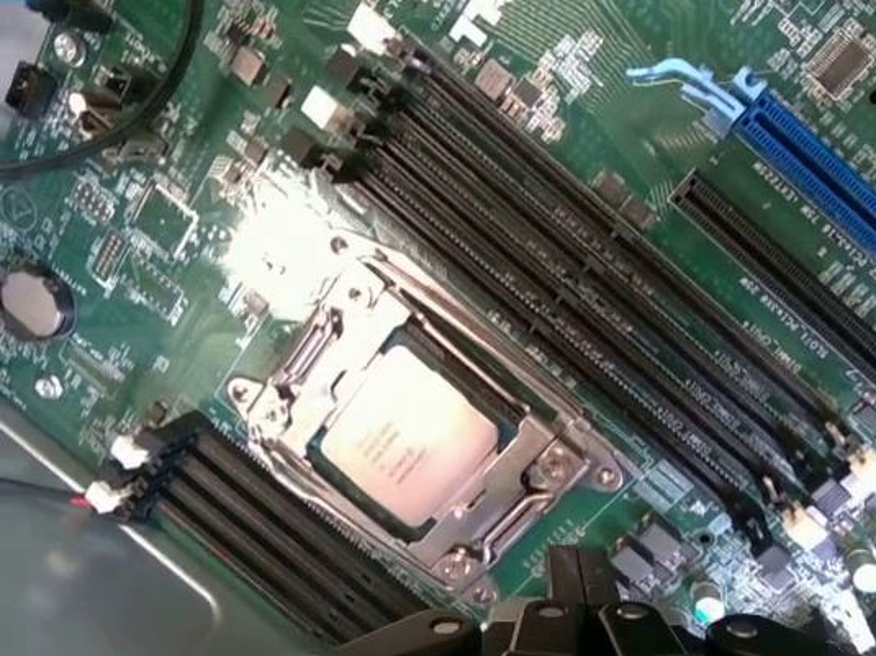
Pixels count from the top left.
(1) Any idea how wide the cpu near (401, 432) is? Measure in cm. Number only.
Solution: 3.8
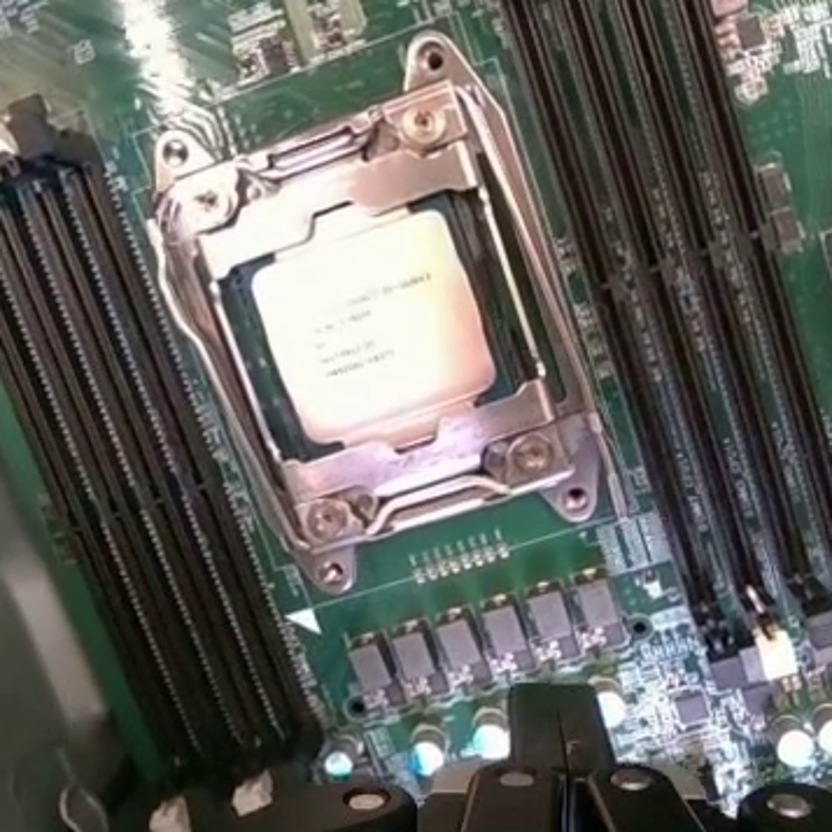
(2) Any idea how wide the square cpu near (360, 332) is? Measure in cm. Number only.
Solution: 4.3
